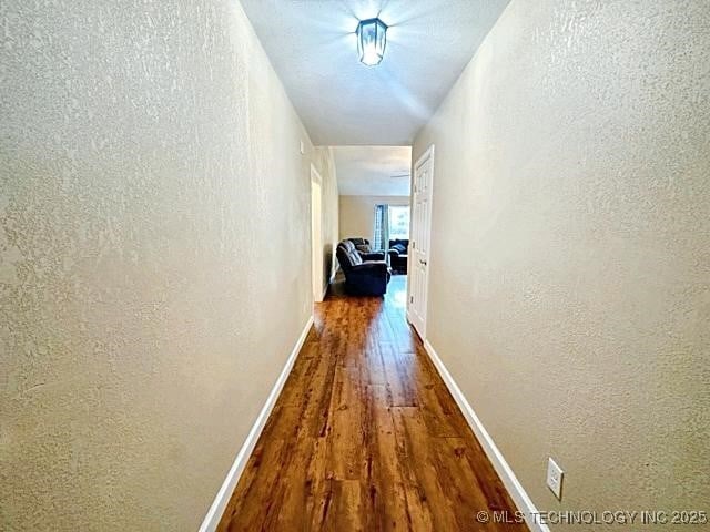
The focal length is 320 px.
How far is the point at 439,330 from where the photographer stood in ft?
8.84

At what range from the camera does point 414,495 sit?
4.75 feet

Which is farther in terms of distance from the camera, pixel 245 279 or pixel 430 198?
pixel 430 198

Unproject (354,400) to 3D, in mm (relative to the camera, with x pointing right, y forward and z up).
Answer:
(-4, 2234, -940)

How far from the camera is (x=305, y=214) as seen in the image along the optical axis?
354 cm

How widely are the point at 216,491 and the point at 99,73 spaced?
58.5 inches

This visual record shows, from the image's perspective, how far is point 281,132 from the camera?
92.2 inches

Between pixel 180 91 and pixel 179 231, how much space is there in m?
0.45

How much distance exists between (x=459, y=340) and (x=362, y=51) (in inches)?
72.8

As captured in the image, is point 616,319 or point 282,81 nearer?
point 616,319

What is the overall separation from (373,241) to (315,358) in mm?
6879

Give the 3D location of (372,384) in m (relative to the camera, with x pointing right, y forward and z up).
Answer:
(0.13, 2.47, -0.91)

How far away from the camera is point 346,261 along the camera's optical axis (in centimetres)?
538

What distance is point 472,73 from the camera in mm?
1979

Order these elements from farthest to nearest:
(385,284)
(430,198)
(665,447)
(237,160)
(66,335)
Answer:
1. (385,284)
2. (430,198)
3. (237,160)
4. (665,447)
5. (66,335)

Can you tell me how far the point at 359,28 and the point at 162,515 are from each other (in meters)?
2.15

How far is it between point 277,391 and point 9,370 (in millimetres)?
1858

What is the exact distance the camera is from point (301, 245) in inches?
128

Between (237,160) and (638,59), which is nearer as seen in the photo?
(638,59)

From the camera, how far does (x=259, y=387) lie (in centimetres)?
185

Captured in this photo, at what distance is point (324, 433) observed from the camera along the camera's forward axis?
1.87 metres

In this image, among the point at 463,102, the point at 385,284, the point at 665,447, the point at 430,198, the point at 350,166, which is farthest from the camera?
the point at 350,166

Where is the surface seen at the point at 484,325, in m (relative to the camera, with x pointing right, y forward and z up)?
(0.72, 1.78, -0.33)
